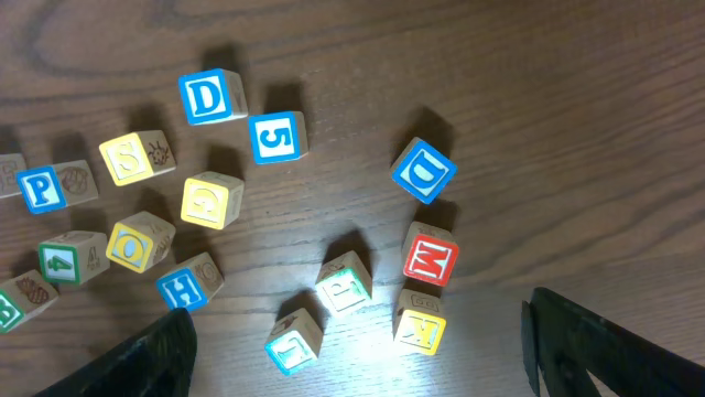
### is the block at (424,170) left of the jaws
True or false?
False.

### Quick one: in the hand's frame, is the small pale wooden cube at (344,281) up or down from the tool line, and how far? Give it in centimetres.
8 cm down.

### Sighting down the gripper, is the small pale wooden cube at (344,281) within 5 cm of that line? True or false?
False.

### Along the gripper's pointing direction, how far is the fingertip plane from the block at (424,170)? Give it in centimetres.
14 cm.

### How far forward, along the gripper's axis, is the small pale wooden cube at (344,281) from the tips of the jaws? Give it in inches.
5 in.

